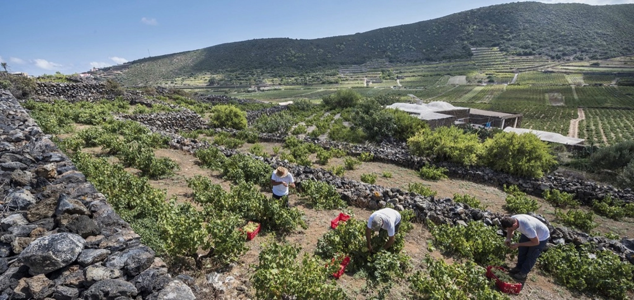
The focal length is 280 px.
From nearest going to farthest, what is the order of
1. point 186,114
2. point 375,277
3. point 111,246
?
1. point 111,246
2. point 375,277
3. point 186,114

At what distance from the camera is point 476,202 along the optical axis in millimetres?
9477

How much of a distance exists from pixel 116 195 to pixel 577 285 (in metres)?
10.0

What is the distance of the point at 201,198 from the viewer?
24.6ft

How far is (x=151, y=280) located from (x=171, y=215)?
2027mm

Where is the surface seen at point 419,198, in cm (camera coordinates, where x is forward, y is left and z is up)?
(896, -327, -155)

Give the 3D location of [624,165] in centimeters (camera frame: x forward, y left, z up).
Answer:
(2064, -2247, -116)

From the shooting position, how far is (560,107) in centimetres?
5941

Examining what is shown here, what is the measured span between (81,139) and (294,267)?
506 inches

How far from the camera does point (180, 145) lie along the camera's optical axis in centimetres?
1414

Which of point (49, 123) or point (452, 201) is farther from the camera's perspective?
point (49, 123)

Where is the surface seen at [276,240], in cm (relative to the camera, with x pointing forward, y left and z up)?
(625, 89, -200)

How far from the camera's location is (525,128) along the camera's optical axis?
4025 centimetres

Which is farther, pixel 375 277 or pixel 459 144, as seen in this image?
pixel 459 144

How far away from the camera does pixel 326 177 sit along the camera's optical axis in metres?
10.7

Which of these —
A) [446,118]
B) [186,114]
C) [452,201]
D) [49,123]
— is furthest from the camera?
[446,118]

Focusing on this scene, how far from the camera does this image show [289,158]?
1387 centimetres

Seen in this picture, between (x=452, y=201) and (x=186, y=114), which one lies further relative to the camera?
(x=186, y=114)

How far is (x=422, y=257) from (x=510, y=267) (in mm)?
1967

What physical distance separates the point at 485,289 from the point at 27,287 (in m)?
5.72

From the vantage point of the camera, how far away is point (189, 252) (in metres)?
4.61

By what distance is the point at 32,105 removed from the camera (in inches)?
688

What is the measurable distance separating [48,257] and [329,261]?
389cm
